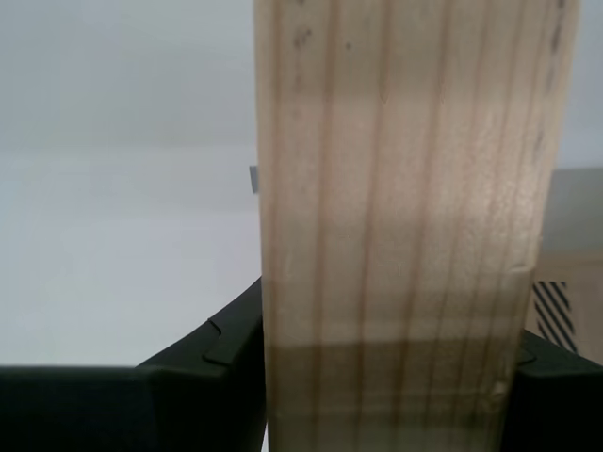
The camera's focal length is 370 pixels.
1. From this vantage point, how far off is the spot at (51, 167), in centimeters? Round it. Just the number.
29
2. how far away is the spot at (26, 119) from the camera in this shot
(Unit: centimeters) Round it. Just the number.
29
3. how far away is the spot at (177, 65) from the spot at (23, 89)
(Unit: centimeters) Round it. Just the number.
12
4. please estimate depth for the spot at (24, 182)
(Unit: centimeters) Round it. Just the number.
29
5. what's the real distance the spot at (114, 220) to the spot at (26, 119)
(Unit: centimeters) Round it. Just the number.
11
